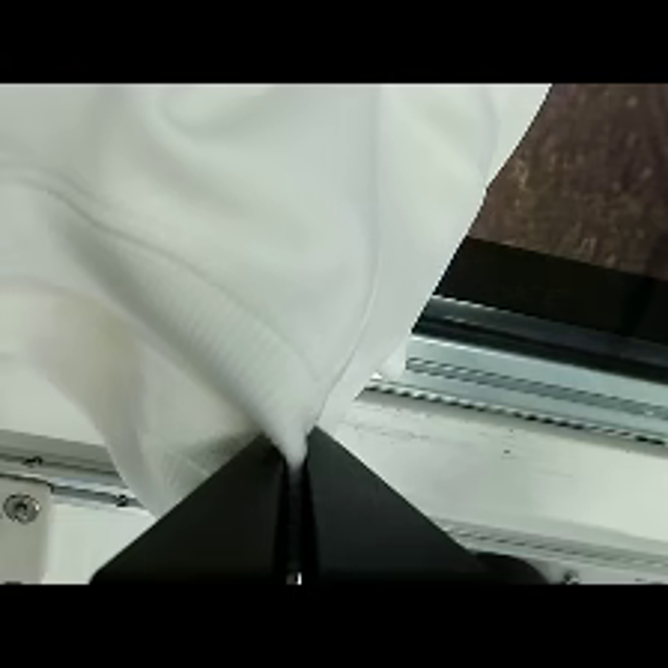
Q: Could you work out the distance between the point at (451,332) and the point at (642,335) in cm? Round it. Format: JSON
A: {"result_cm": 11}
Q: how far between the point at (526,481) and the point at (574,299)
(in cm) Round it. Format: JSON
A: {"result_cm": 12}
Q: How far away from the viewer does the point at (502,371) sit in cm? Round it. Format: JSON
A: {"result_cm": 41}
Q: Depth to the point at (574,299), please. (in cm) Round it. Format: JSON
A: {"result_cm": 39}
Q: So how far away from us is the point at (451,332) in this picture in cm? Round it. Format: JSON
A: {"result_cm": 39}
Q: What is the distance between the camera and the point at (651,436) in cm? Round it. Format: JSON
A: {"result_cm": 43}
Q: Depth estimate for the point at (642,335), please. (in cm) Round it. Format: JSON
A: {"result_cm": 40}
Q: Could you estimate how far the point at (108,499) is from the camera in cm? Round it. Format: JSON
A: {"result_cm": 43}
